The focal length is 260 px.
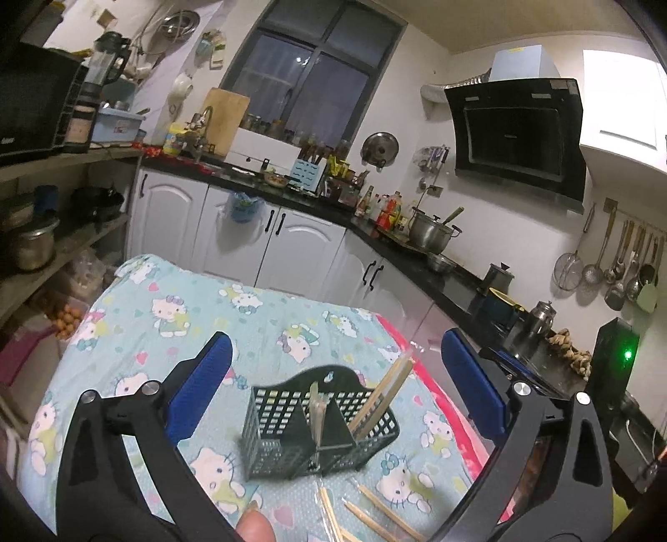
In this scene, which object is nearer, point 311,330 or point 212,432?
point 212,432

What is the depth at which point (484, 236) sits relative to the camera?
1254 mm

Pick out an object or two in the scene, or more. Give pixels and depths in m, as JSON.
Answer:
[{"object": "light blue cartoon-cat tablecloth", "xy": [167, 313], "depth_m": 0.434}]

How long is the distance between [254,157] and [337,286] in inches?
43.36

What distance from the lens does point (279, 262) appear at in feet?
4.859

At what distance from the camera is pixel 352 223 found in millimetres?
1457

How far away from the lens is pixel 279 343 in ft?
1.678

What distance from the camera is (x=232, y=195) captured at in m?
1.222

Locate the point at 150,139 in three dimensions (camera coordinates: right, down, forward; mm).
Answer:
(-1136, -779, 1152)

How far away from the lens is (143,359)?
310mm

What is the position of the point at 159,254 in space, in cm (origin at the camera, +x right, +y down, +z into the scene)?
(-99.6, -6.2, 123.5)

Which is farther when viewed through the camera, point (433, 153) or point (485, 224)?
point (433, 153)

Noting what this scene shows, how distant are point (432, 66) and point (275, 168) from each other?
5.699 ft

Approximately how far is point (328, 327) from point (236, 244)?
929 millimetres

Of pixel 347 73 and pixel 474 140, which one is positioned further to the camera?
pixel 347 73

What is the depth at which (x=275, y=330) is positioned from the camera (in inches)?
21.53

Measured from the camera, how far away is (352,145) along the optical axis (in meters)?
1.852

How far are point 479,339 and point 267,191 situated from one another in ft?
3.866
